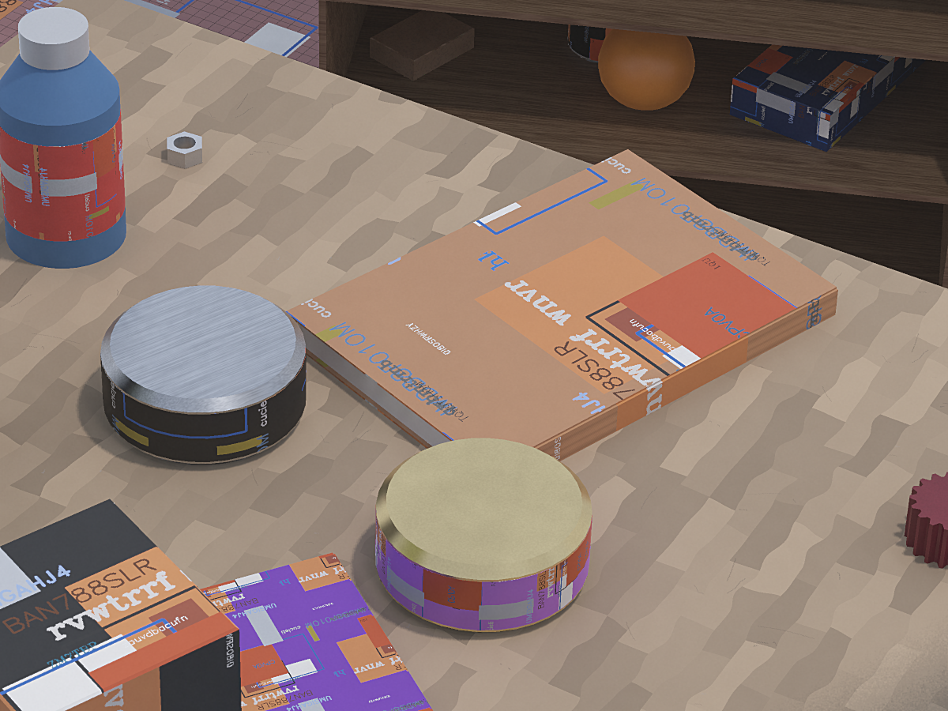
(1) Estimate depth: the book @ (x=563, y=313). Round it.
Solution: 5 feet
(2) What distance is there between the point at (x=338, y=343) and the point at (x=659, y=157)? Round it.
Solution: 4 feet
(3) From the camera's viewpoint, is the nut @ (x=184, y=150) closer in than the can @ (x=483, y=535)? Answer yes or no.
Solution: no
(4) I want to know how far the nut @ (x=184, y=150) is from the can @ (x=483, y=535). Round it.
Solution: 1 foot
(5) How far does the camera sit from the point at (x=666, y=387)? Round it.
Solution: 5 feet
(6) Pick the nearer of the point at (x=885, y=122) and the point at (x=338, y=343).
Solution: the point at (x=338, y=343)
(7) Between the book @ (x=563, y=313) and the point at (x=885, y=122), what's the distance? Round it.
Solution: 5 feet
